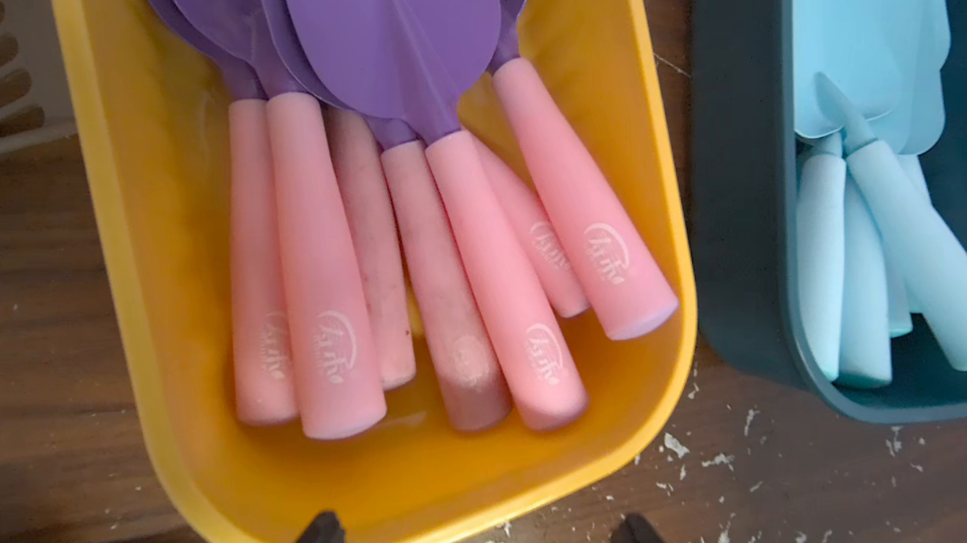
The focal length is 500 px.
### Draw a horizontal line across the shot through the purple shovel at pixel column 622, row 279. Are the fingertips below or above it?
The fingertips appear below the purple shovel at pixel column 622, row 279 in the shot.

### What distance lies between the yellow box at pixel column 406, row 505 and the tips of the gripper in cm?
5.9 cm away.

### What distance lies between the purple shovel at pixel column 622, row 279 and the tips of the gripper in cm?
9.1 cm away.

